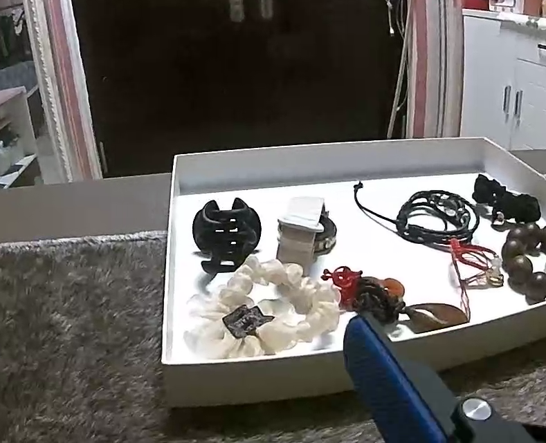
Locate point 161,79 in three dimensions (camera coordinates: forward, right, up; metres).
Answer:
(1.675, -0.450, 0.596)

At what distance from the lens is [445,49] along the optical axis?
5.140 ft

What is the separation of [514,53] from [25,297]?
156.5 cm

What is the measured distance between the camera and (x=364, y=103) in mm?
1895

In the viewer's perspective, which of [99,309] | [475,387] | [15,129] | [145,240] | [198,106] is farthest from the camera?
[15,129]

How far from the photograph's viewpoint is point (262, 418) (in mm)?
182

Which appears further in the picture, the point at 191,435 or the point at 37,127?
the point at 37,127

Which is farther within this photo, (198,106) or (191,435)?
(198,106)

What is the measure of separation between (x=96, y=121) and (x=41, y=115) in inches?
21.19

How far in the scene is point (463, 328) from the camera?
7.40 inches

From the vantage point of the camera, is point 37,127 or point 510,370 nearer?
point 510,370

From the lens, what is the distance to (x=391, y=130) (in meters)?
1.976

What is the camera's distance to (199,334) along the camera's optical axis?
21.7cm

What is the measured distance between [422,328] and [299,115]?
67.69 inches

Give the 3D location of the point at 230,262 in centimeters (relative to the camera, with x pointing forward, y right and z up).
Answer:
(26.2, -2.6, -2.5)

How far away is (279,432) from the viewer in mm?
176

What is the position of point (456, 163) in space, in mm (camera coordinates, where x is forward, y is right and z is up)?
(420, 197, 57)

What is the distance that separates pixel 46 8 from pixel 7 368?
1420mm

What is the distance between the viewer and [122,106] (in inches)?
66.75

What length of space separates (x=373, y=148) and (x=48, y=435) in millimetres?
356

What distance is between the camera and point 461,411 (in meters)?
0.075

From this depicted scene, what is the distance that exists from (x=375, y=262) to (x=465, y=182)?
0.183 m

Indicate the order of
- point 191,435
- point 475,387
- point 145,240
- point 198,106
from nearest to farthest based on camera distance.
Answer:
point 191,435
point 475,387
point 145,240
point 198,106
